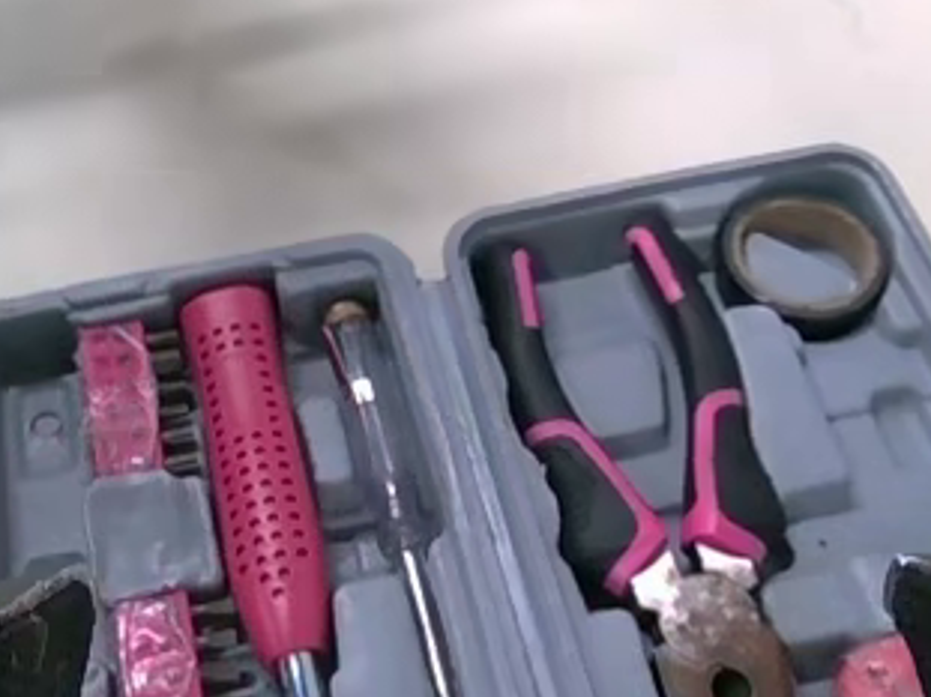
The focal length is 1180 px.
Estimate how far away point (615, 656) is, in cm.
24.5
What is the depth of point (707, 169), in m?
0.301
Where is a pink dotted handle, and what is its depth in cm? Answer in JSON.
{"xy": [232, 342], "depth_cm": 28.6}
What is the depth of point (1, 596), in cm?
8.9
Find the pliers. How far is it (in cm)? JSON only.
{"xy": [725, 668], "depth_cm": 24.2}
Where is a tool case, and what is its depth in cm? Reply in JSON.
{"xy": [905, 444], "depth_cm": 27.1}
